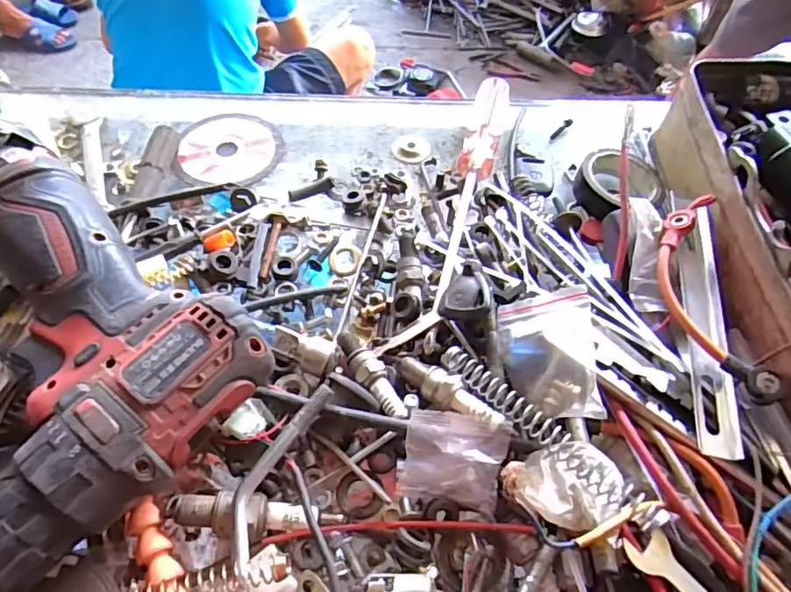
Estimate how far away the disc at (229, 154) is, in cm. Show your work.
Opposite edges: (177, 148), (283, 152)
Actual size across the view ≈ 7.6 cm
Size in the image = sqrt((283 - 177)^2 + (152 - 148)^2) = 106 px
Focal length ≈ 560 px
Distance from the camera = focal length * actual size / size in the image = 560 * 7.6 / 106 = 40.2 cm
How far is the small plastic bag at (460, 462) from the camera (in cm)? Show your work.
Opposite edges: (406, 429), (508, 452)
Actual size across the view ≈ 4.9 cm
Size in the image = sqrt((508 - 406)^2 + (452 - 429)^2) = 105 px
Distance from the camera = focal length * actual size / size in the image = 560 * 4.9 / 105 = 26.1 cm
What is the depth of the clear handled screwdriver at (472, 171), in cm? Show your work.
Opposite edges: (505, 80), (433, 312)
Actual size across the view ≈ 16.1 cm
Size in the image = sqrt((505 - 433)^2 + (312 - 80)^2) = 243 px
Distance from the camera = focal length * actual size / size in the image = 560 * 16.1 / 243 = 37.1 cm
